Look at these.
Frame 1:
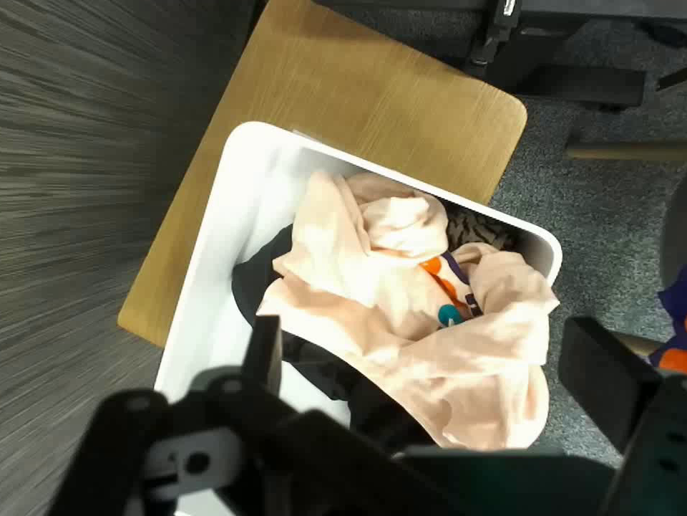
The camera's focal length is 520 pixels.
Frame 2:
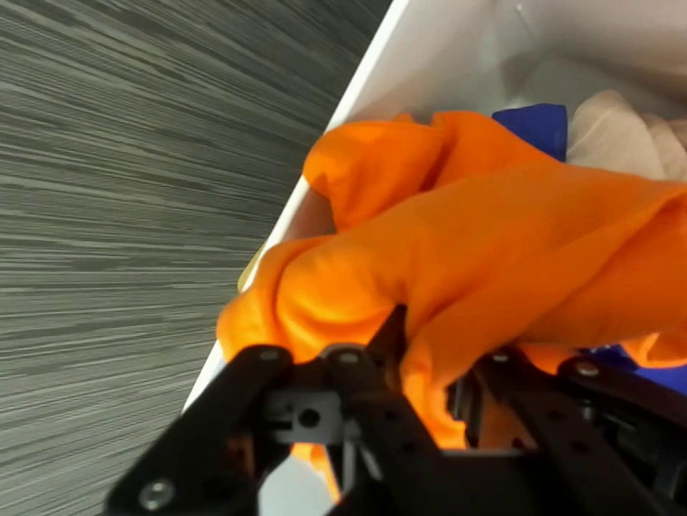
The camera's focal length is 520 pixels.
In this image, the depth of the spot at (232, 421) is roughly ten centimetres.
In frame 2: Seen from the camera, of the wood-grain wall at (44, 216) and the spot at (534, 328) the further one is the wood-grain wall at (44, 216).
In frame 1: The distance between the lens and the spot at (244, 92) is fifty-nine centimetres.
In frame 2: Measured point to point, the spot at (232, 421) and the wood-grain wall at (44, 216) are thirty-five centimetres apart.
